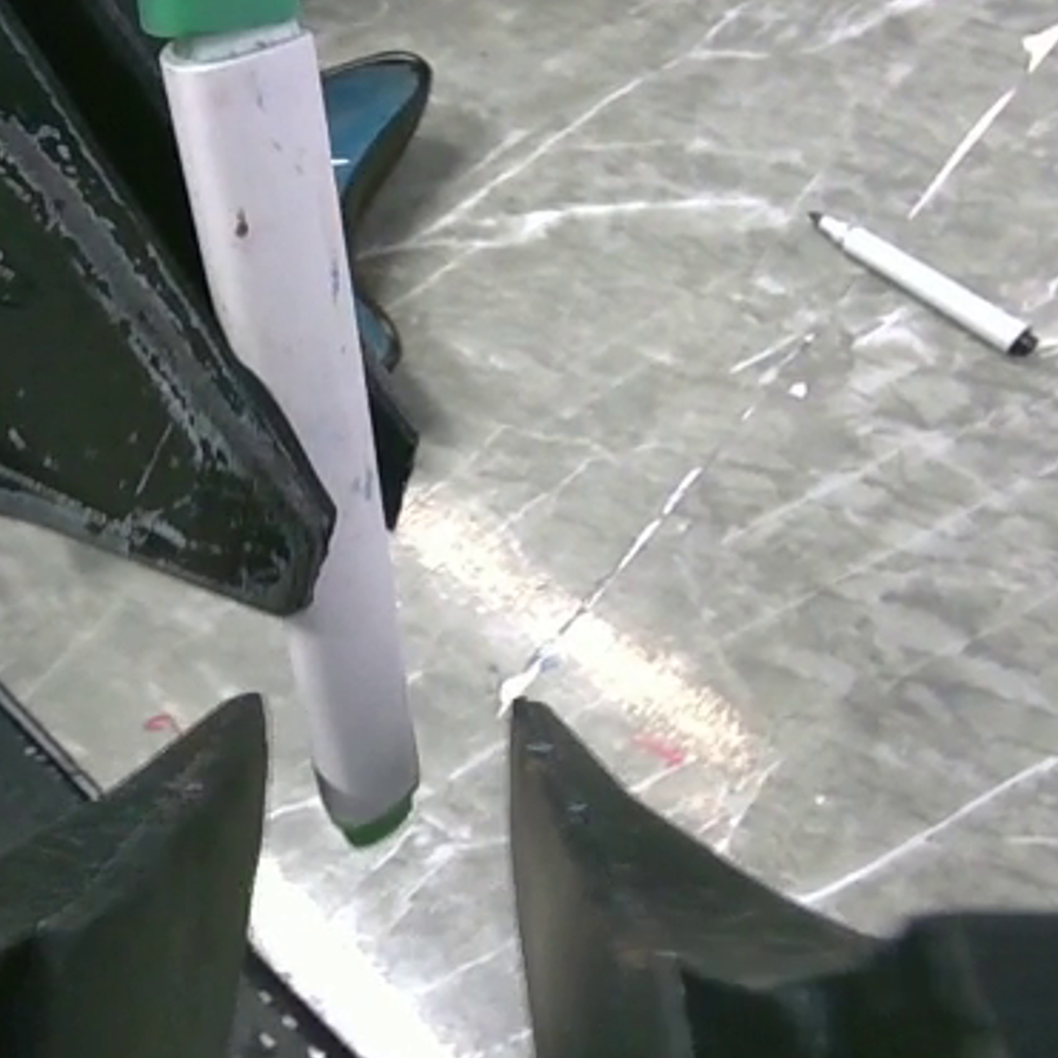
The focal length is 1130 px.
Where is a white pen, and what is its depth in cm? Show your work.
Position in the image: (999, 326)
Endpoints: (814, 221), (1034, 348)
Size in pixels = sqrt((1034 - 814)**2 + (348 - 221)**2) = 254 px
True size ~ 8.5 cm
Distance from the camera = focal length * true size / size in pixels = 1130 * 8.5 / 254 = 37.8 cm
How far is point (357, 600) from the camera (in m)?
0.11
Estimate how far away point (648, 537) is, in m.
0.37
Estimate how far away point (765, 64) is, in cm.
42.4
